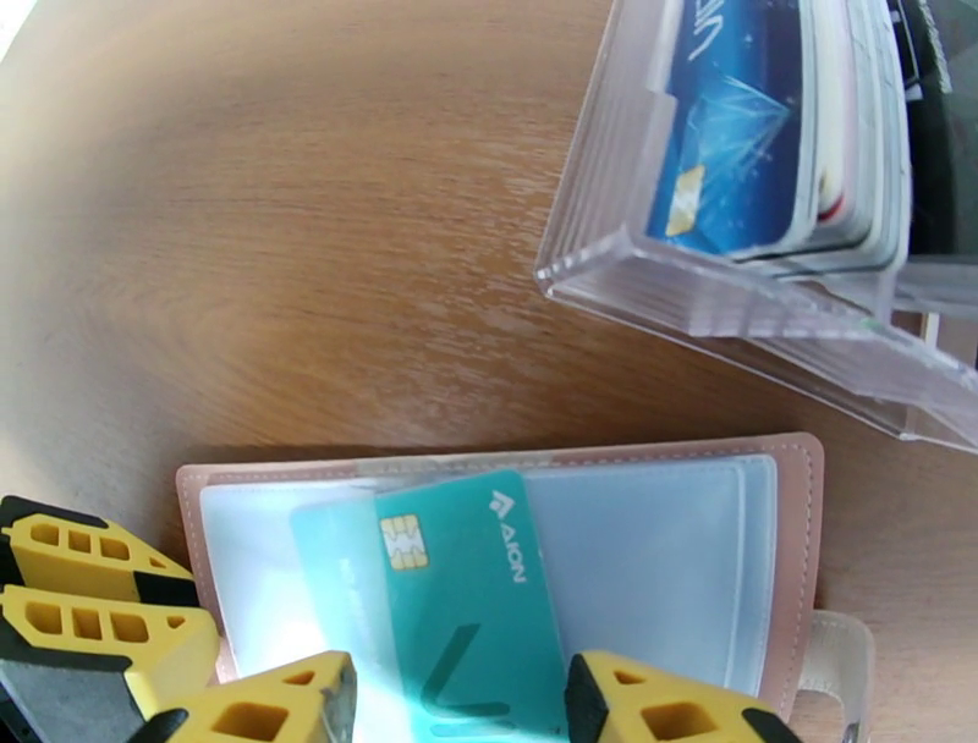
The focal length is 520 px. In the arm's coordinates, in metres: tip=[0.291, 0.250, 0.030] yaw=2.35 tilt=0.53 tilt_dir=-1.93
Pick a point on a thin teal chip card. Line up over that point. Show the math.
Thin teal chip card: at (477, 600)
Going straight down, the gripper lands at: (506, 630)
Offset right in the image: about -0.006 m
Offset up in the image: about 0.006 m
Image right, in the arm's axes = (cos(yaw), sin(yaw)) = (cos(2.35), sin(2.35)) = (-0.703, 0.711)
Image up, in the arm's axes = (-sin(yaw), cos(yaw)) = (-0.711, -0.703)
Move = offset right * image right + offset up * image up = -0.006 * (-0.703, 0.711) + 0.006 * (-0.711, -0.703) = (0.000, -0.008) m
Target = tip + move = (0.291, 0.250) + (0.000, -0.008) = (0.291, 0.242) m
Length of the move = sqrt(0.000^2 + (-0.008)^2) = 0.008 m
Lined up before moving (within 0.02 m)? 0.008 < 0.02, so yes
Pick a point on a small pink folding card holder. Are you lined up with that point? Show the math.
Small pink folding card holder: at (798, 562)
Going straight down, the gripper lands at: (506, 630)
Offset right in the image: about 0.066 m
Offset up in the image: about 0.013 m
Image right, in the arm's axes = (cos(yaw), sin(yaw)) = (cos(2.35), sin(2.35)) = (-0.703, 0.711)
Image up, in the arm's axes = (-sin(yaw), cos(yaw)) = (-0.711, -0.703)
Move = offset right * image right + offset up * image up = 0.066 * (-0.703, 0.711) + 0.013 * (-0.711, -0.703) = (-0.056, 0.038) m
Target = tip + move = (0.291, 0.250) + (-0.056, 0.038) = (0.235, 0.288) m
Length of the move = sqrt((-0.056)^2 + 0.038^2) = 0.068 m
Lined up (within 0.02 m)? 0.068 >= 0.02, so no
